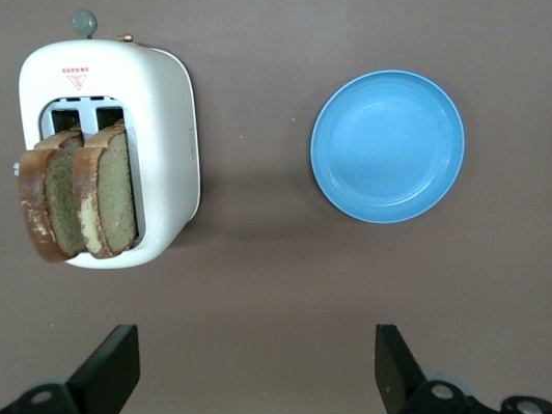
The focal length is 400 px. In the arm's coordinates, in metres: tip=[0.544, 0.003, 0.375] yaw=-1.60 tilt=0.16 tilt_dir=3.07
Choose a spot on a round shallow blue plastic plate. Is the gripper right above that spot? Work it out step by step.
Round shallow blue plastic plate: at (387, 147)
Going straight down, the gripper lands at: (277, 156)
Error right in the picture ~ 0.146 m
Error up in the picture ~ 0.008 m
Picture right, in the arm's axes = (cos(yaw), sin(yaw)) = (cos(-1.60), sin(-1.60)) = (-0.029, -1.000)
Picture up, in the arm's axes = (-sin(yaw), cos(yaw)) = (1.000, -0.029)
Move = error right * picture right + error up * picture up = 0.146 * (-0.029, -1.000) + 0.008 * (1.000, -0.029) = (0.004, -0.146) m
Target = tip + move = (0.544, 0.003) + (0.004, -0.146) = (0.548, -0.143) m
Distance to move = sqrt(0.004**2 + (-0.146)**2) = 0.146 m
Lined up (within 0.02 m)? 0.146 >= 0.02, so no
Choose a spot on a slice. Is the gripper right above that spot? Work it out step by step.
Slice: at (46, 166)
Going straight down, the gripper lands at: (277, 156)
Error right in the picture ~ -0.177 m
Error up in the picture ~ 0.038 m, ignoring height (the point only appears below the landing spot because of the viewpoint)
Picture right, in the arm's axes = (cos(yaw), sin(yaw)) = (cos(-1.60), sin(-1.60)) = (-0.029, -1.000)
Picture up, in the arm's axes = (-sin(yaw), cos(yaw)) = (1.000, -0.029)
Move = error right * picture right + error up * picture up = -0.177 * (-0.029, -1.000) + 0.038 * (1.000, -0.029) = (0.043, 0.176) m
Target = tip + move = (0.544, 0.003) + (0.043, 0.176) = (0.587, 0.179) m
Distance to move = sqrt(0.043**2 + 0.176**2) = 0.181 m
Lined up (within 0.02 m)? 0.181 >= 0.02, so no
